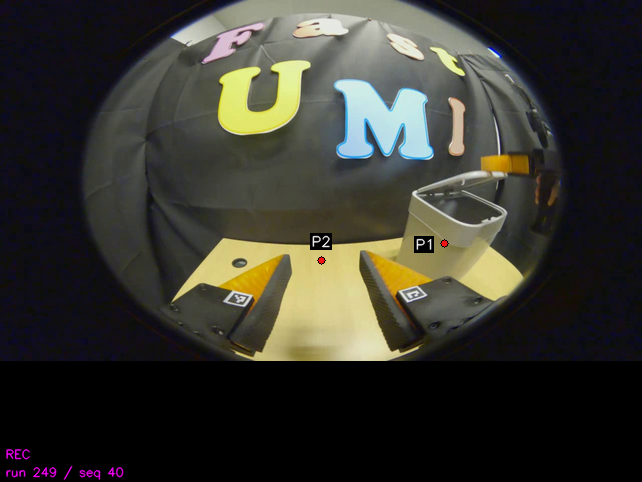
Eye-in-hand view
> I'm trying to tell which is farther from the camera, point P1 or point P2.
Point P2 is the more distant one.
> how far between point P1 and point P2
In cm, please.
Roughly 39.8 centimetres in a straight line.
